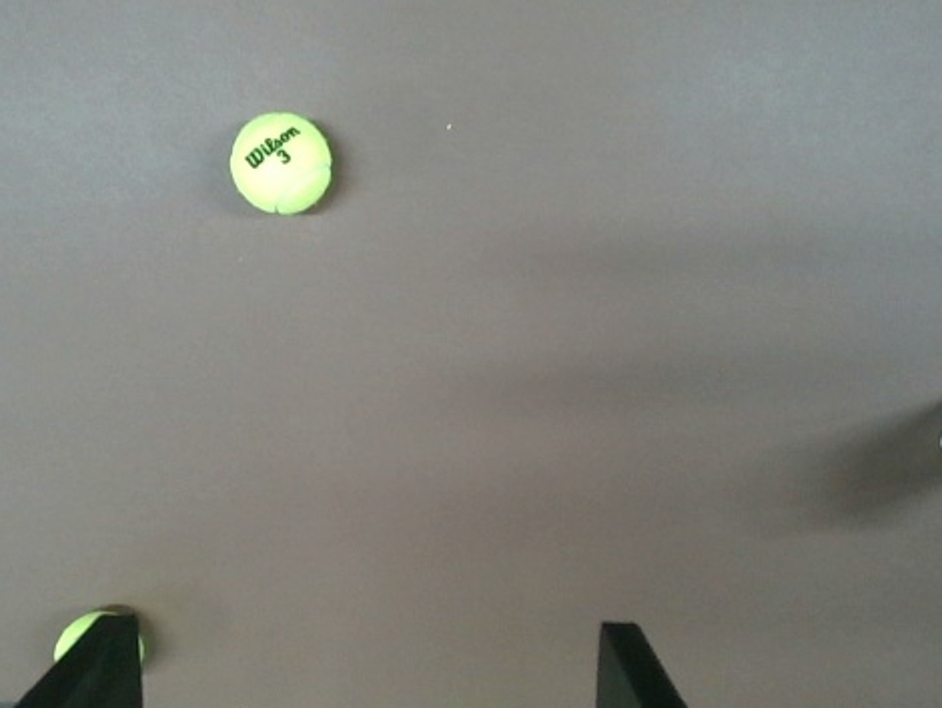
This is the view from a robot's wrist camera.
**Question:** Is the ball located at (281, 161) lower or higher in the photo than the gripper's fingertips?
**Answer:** The ball located at (281, 161) is higher in the photo.

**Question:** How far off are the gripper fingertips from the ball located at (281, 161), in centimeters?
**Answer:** Distance is 41.0cm.

